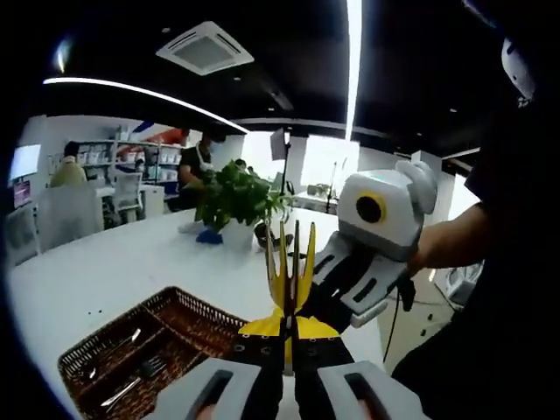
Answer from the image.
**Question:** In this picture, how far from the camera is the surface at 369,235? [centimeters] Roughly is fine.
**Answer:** Looks like 14 cm.

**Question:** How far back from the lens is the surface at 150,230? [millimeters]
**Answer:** The depth is 712 mm.

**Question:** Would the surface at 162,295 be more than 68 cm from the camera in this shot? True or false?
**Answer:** false

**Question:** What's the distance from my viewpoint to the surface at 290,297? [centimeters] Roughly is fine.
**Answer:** It's roughly 10 cm from the lens.

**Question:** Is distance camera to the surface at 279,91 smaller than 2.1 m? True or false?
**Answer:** false

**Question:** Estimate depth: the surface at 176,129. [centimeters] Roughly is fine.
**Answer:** Roughly 391 cm from the viewpoint.

